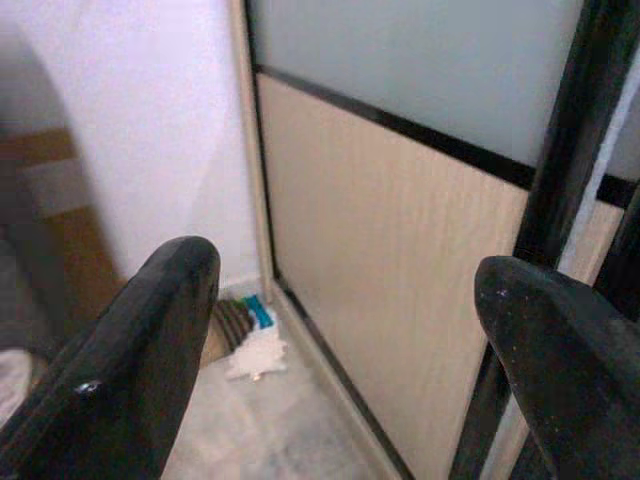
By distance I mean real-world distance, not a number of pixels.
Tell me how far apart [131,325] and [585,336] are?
72mm

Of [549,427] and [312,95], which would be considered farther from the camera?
[312,95]

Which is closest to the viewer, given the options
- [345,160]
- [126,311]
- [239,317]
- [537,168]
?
[126,311]

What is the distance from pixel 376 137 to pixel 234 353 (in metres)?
0.72

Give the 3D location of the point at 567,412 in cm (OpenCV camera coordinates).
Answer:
(4.2, 3.0, 6.9)

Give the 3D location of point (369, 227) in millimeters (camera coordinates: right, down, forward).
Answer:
(67, -18, 599)

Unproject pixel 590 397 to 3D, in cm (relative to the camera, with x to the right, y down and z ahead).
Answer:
(4.2, 2.5, 6.4)

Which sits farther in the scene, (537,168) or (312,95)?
(312,95)

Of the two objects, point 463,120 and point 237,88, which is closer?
point 463,120

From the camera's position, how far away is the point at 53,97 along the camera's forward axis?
82.3cm

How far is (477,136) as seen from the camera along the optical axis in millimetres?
383

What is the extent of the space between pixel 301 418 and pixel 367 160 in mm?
612

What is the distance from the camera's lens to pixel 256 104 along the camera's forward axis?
3.038 feet

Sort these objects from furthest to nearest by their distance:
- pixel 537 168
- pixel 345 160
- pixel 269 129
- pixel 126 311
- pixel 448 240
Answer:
pixel 269 129 > pixel 345 160 > pixel 448 240 > pixel 537 168 > pixel 126 311

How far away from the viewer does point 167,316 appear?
0.227 feet

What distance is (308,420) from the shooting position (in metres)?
0.89

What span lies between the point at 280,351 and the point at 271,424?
0.19 m

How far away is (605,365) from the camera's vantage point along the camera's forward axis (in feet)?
0.20

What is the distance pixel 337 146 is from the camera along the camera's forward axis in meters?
0.63

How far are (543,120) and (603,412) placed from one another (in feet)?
1.02

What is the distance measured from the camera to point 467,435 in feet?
1.65

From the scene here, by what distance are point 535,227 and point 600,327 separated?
311 mm

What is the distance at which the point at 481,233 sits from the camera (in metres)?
0.40
